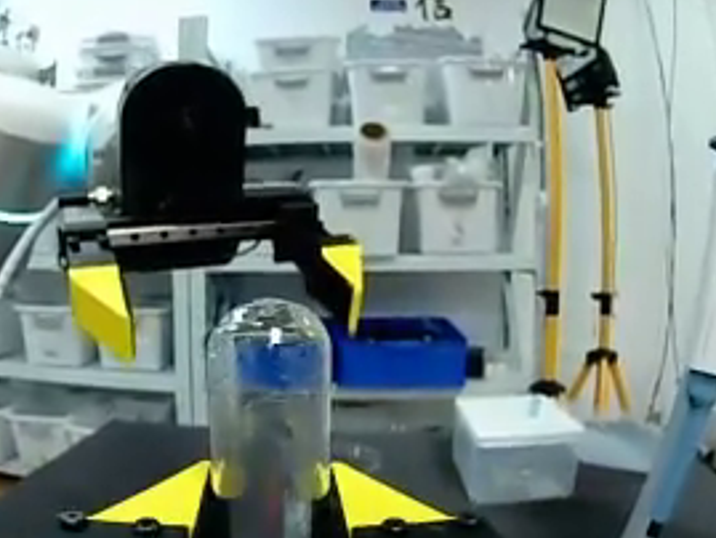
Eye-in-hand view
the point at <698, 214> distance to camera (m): 2.284
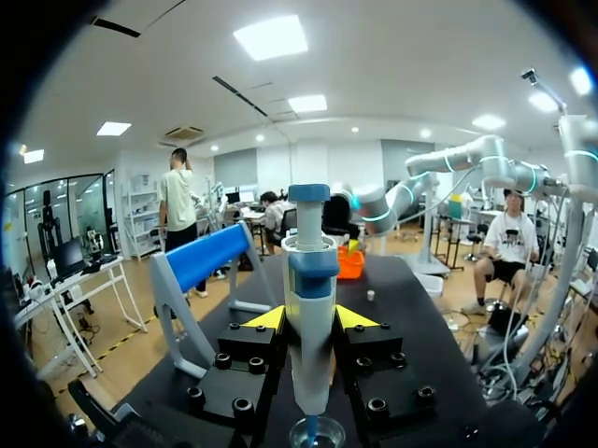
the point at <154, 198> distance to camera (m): 3.705
